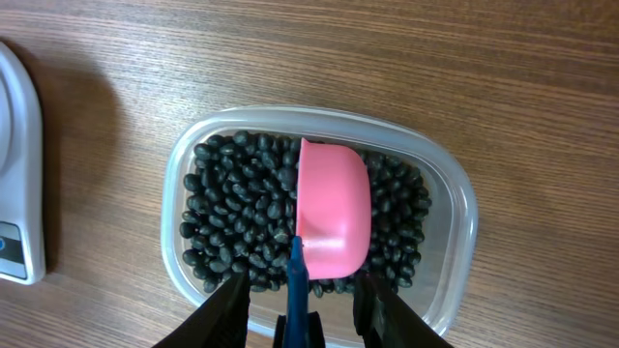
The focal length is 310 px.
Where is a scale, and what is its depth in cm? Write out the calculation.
Location: (22, 254)
Edge pixels: (22, 66), (22, 283)
Size in the image = 283 - 66 = 217 px
Physical size ~ 19.3 cm
Distance = focal length * physical size / size in the image = 310 * 19.3 / 217 = 27.6 cm
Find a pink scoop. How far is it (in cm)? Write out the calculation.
Location: (334, 204)
Edge pixels: (331, 277), (336, 145)
Size in the image = sqrt((336 - 331)**2 + (277 - 145)**2) = 132 px
Physical size ~ 6.5 cm
Distance = focal length * physical size / size in the image = 310 * 6.5 / 132 = 15.3 cm
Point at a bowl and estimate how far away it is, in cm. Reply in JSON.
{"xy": [355, 130], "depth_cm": 14.9}
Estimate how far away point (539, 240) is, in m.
0.202
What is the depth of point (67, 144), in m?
0.274
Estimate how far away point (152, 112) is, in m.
0.252
